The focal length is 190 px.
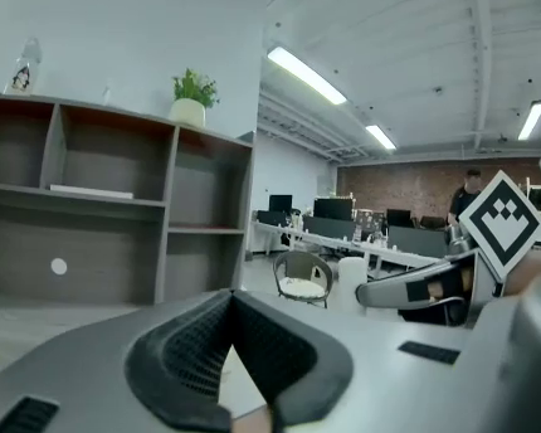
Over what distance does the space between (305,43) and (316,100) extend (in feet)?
3.621

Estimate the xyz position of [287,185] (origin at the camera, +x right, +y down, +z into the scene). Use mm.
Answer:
(377, -662, 4129)

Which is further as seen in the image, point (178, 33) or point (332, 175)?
point (332, 175)

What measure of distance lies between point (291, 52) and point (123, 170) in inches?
64.46

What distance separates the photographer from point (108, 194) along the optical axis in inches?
12.47

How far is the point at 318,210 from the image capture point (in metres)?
2.644

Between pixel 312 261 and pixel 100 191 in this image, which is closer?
pixel 100 191

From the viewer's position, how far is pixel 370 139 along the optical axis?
12.379ft

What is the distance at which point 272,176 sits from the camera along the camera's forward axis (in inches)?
151.44

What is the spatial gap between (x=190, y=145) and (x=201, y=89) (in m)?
0.173

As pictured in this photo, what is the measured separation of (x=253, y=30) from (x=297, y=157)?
3688 millimetres

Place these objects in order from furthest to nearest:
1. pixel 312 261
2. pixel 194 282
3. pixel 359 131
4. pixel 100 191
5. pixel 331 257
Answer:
pixel 331 257 > pixel 359 131 > pixel 312 261 > pixel 194 282 > pixel 100 191

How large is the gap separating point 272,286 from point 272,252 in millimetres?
1577

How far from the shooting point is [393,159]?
4.072 meters

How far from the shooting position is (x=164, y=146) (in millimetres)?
460

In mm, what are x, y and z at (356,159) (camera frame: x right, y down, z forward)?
(2246, -1415, 4718)

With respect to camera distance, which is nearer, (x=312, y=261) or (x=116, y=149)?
(x=116, y=149)

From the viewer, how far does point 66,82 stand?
0.828ft

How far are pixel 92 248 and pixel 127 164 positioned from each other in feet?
0.855

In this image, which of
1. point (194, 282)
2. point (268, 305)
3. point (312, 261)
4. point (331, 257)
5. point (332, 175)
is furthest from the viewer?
point (332, 175)

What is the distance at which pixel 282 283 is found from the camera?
161.1 cm

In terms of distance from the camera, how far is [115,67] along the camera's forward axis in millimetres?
337

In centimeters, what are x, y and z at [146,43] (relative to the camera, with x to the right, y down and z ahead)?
(-36.7, -55.9, 37.8)
